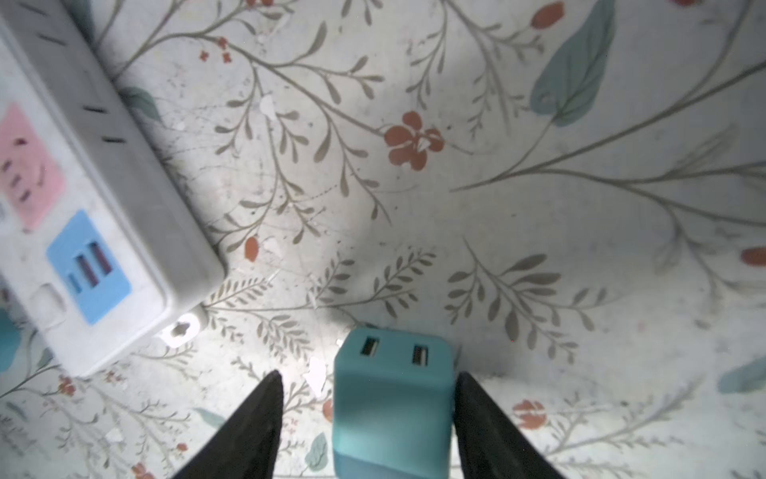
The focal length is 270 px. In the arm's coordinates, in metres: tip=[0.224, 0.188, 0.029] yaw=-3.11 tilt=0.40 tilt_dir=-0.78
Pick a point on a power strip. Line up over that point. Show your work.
Power strip: at (137, 232)
Spot straight below the gripper: (365, 386)
Offset right in the picture ≈ -0.083 m
Offset up in the picture ≈ 0.049 m
Picture right, in the arm's axes = (cos(yaw), sin(yaw)) = (cos(-3.11), sin(-3.11)) = (-1.000, -0.032)
Picture up, in the arm's axes = (-sin(yaw), cos(yaw)) = (0.032, -1.000)
Move = offset right · picture right + offset up · picture up = -0.083 · (-1.000, -0.032) + 0.049 · (0.032, -1.000) = (0.085, -0.046) m
Target = tip + move = (0.224, 0.188) + (0.085, -0.046) = (0.309, 0.142) m
Length of the move = √(0.085² + (-0.046)²) = 0.097 m
Lined up already (within 0.02 m)? 0.097 ≥ 0.02, so no
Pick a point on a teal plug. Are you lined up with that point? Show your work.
Teal plug: at (391, 398)
Spot straight below the gripper: (365, 386)
Offset right in the picture ≈ 0.010 m
Offset up in the picture ≈ 0.003 m
Picture right, in the arm's axes = (cos(yaw), sin(yaw)) = (cos(-3.11), sin(-3.11)) = (-1.000, -0.032)
Picture up, in the arm's axes = (-sin(yaw), cos(yaw)) = (0.032, -1.000)
Move = offset right · picture right + offset up · picture up = 0.010 · (-1.000, -0.032) + 0.003 · (0.032, -1.000) = (-0.010, -0.003) m
Target = tip + move = (0.224, 0.188) + (-0.010, -0.003) = (0.214, 0.185) m
Length of the move = √((-0.010)² + (-0.003)²) = 0.010 m
Lined up (within 0.02 m)? 0.010 < 0.02, so yes
